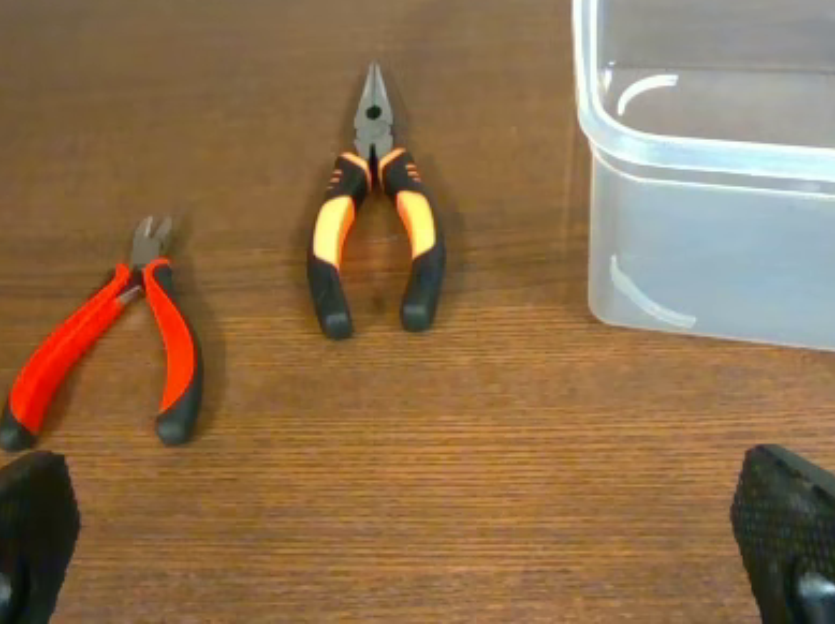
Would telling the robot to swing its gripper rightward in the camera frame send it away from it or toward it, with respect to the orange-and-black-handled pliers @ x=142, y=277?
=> away from it
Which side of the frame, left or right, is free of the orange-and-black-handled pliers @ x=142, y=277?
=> right
